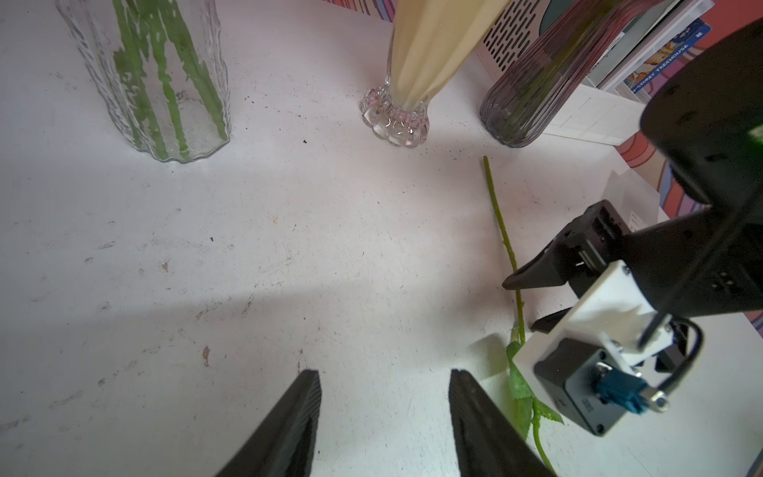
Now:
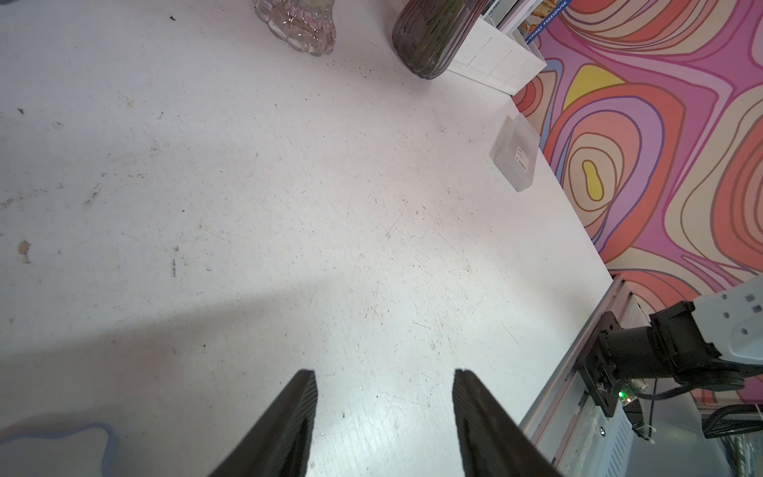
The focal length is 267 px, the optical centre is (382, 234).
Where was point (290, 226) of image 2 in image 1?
[390, 325]
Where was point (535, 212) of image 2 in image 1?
hidden
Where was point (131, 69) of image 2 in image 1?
[277, 191]
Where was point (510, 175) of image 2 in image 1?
hidden
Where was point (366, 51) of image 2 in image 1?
[455, 132]
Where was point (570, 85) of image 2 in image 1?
hidden
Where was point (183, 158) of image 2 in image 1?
[309, 264]
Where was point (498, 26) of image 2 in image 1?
[599, 86]
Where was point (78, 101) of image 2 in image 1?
[244, 225]
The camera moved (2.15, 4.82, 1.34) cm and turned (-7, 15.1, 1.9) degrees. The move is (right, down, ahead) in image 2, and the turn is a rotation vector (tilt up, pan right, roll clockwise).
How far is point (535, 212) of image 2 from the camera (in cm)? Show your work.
In image 1: hidden, so can't triangulate
Estimated depth ≈ 47.5 cm
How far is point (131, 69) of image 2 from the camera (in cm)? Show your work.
In image 1: (277, 191)
Lens distortion: small, but non-square pixels can throw off triangulation
Estimated depth ≈ 18.1 cm
